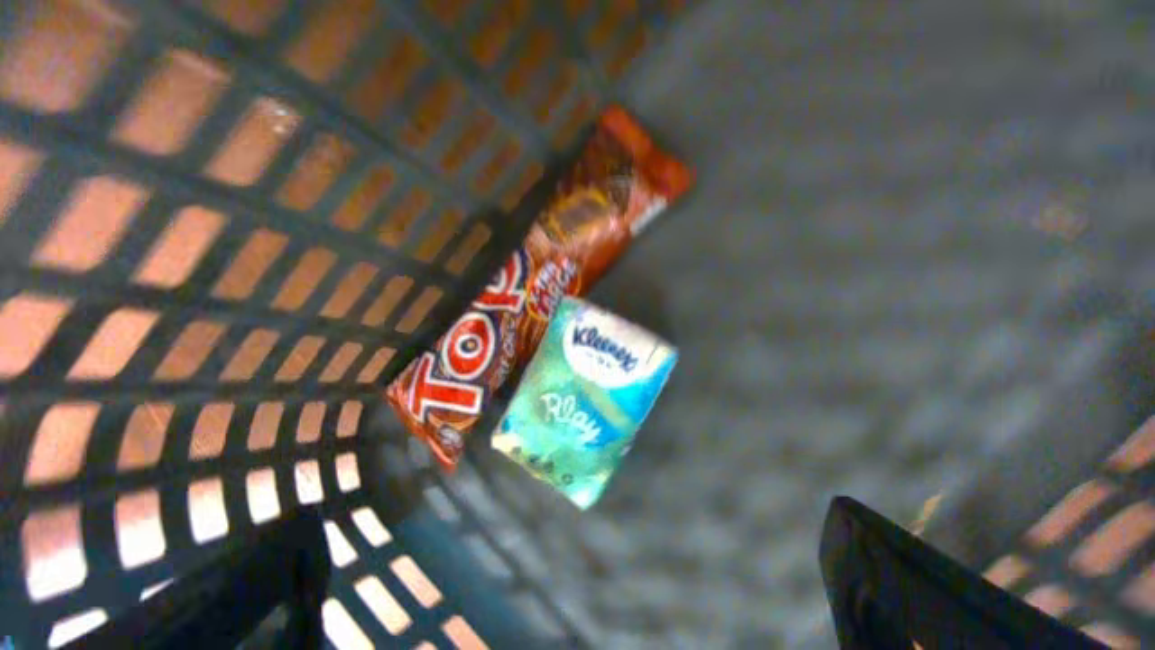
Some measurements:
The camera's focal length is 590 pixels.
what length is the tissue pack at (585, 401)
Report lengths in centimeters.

7.5 cm

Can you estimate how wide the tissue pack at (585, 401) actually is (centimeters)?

5.3 cm

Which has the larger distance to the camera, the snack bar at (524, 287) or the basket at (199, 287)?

the snack bar

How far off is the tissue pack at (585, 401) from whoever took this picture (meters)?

0.237 m

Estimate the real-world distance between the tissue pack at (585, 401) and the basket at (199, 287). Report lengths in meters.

0.139 m

